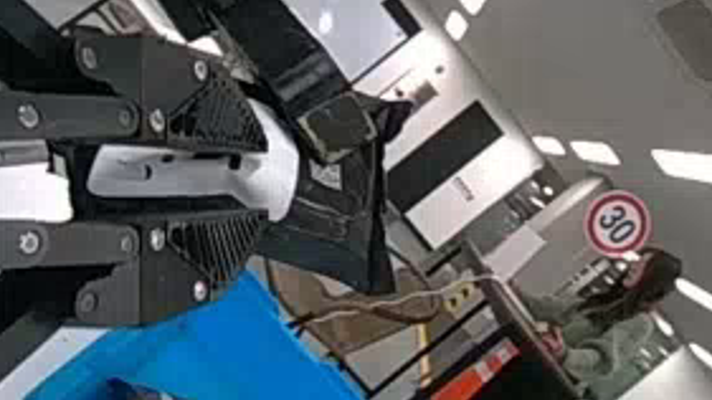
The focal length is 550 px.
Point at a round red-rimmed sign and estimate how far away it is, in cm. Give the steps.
Pixel: (619, 216)
Opposite edges: (586, 222), (649, 222)
Apparent span = 649 − 586 = 63 px
Physical span ≈ 42.8 cm
Distance = focal length × physical span / apparent span = 550 × 42.8 / 63 = 373.7 cm
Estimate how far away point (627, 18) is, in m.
3.76
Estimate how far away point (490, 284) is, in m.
2.07
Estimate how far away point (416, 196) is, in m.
8.24
